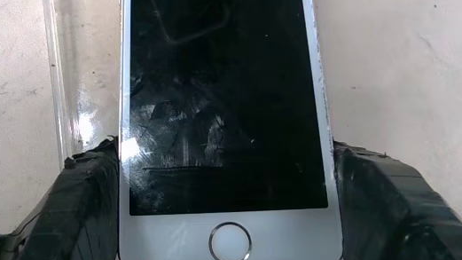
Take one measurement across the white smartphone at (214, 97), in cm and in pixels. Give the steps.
Actual size ≈ 5.5 cm
Edges: (122, 97), (324, 97)
Size in pixels = 324 − 122 = 202 px
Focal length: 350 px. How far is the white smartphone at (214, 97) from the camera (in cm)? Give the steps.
Depth = focal length × actual size / size in pixels = 350 × 5.5 / 202 = 9.5 cm
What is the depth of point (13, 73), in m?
0.112
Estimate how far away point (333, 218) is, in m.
0.085
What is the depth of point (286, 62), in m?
0.096
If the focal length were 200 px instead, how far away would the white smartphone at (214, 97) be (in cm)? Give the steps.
Depth = focal length × actual size / size in pixels = 200 × 5.5 / 202 = 5.4 cm
